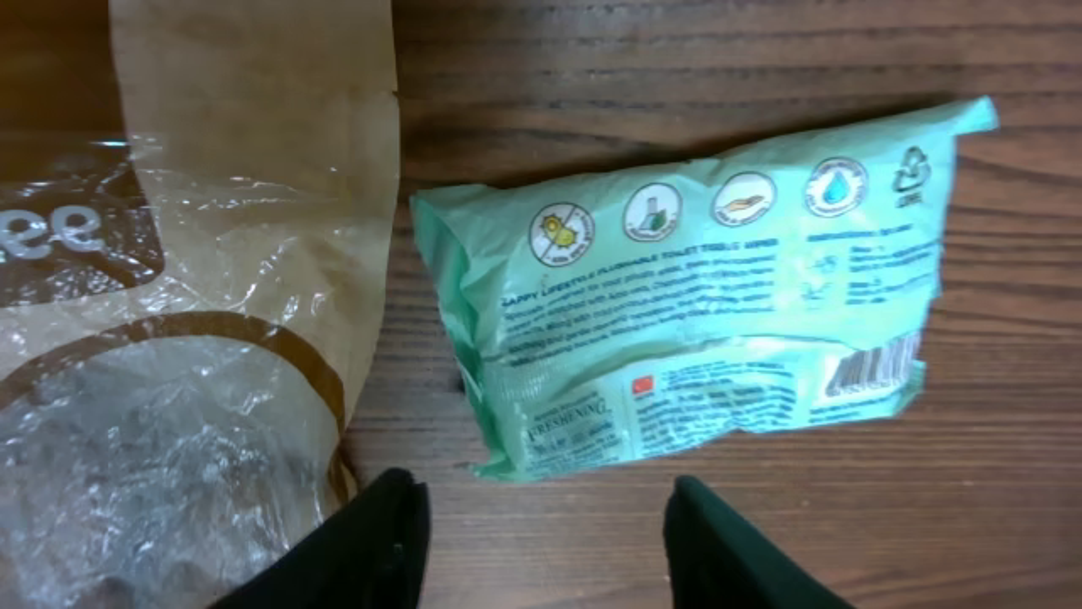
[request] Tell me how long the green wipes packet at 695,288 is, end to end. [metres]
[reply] 0.111 metres
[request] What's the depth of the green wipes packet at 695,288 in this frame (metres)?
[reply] 0.119 metres
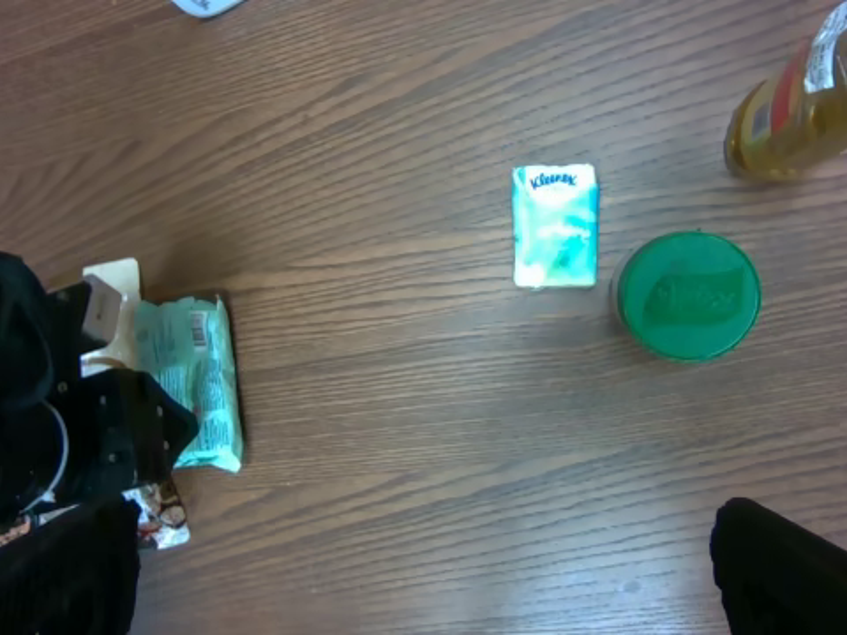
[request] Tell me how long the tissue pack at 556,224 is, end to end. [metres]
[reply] 0.074 metres
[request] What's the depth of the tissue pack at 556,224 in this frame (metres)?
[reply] 0.350 metres
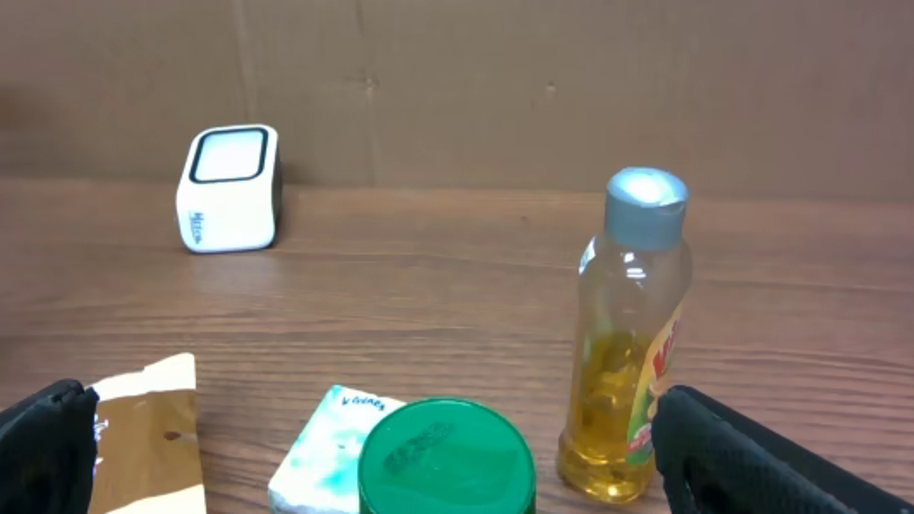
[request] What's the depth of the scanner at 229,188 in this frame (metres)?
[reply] 0.517 metres
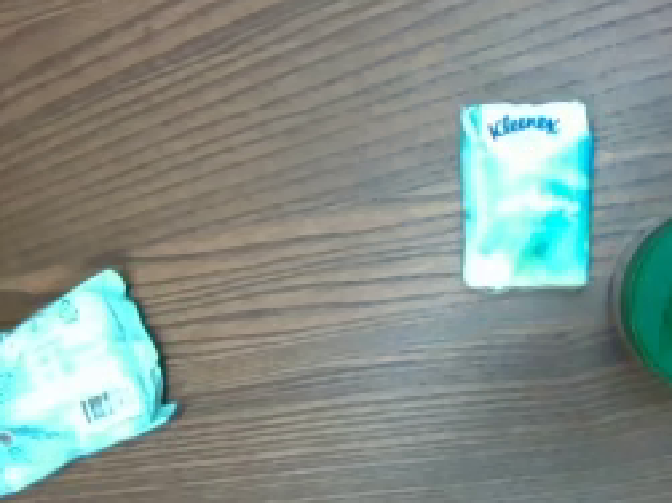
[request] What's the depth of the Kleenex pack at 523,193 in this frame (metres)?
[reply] 0.350 metres
